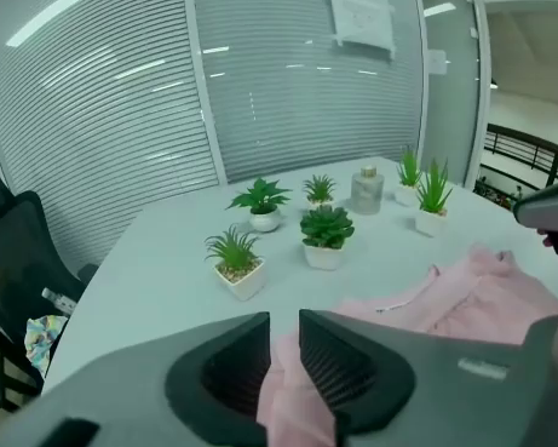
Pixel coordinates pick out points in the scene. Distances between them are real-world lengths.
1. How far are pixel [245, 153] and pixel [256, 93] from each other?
About 226 mm.
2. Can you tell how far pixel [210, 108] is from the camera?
About 549 mm.
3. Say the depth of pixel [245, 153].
About 680 mm.
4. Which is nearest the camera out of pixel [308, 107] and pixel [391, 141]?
Pixel [308, 107].
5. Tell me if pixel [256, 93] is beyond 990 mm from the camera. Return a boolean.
False
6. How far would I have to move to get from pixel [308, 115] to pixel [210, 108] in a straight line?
About 377 mm.
